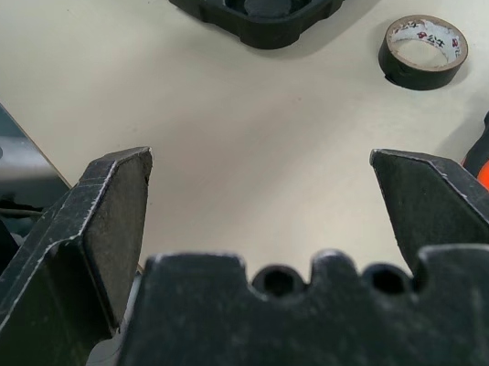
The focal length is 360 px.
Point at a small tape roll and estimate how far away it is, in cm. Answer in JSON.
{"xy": [440, 34], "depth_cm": 25.3}
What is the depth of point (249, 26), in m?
0.25
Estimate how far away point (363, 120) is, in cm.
22.4
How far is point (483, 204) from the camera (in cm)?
6.3
